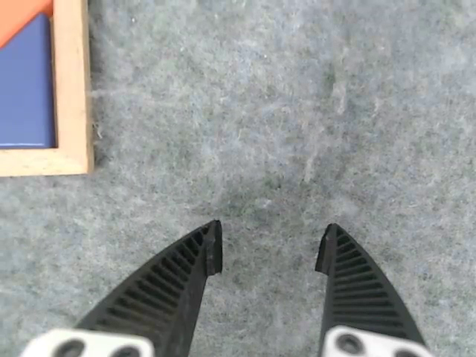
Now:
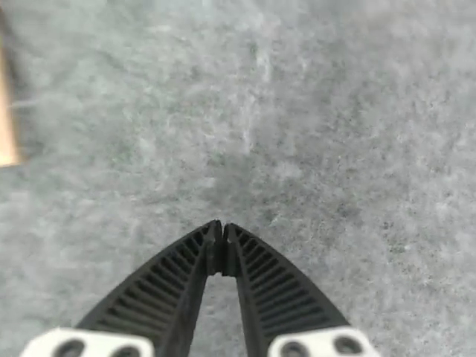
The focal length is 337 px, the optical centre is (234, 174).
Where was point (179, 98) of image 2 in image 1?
[250, 113]
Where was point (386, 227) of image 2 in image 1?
[424, 278]
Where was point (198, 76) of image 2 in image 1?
[273, 95]
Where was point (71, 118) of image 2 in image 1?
[141, 113]
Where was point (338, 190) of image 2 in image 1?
[385, 232]
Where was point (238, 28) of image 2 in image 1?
[320, 56]
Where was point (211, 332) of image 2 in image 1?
[237, 356]
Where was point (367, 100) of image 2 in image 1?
[428, 150]
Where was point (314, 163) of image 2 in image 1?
[367, 202]
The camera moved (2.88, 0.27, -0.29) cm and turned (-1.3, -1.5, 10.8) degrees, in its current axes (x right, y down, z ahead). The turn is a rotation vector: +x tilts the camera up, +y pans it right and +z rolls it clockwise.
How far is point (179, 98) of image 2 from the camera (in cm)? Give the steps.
Same point in image 1: (250, 113)
Lens distortion: small
With the camera's turn undone = (250, 113) rotated by (1.3, 1.5, -10.8) degrees = (246, 102)
Parallax in x = 246 − 179 = 67 px
Pixels from centre = 246 − 234 = 12 px
Depth = (focal length × move right − pixels from centre × move ahead) ÷ parallax = (337 × 2.88 − 12 × (-0.29)) ÷ 67 = (970.56 − (-3.48)) ÷ 67 = 974.04 ÷ 67 = 14.5 cm
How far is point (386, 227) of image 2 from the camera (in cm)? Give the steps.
Same point in image 1: (424, 278)
Lens distortion: small
With the camera's turn undone = (424, 278) rotated by (1.3, 1.5, -10.8) degrees = (450, 233)
Parallax in x = 450 − 386 = 64 px
Pixels from centre = 450 − 234 = 216 px
Depth = (focal length × move right − pixels from centre × move ahead) ÷ parallax = (337 × 2.88 − 216 × (-0.29)) ÷ 64 = (970.56 − (-62.64)) ÷ 64 = 1033.2 ÷ 64 = 16.1 cm
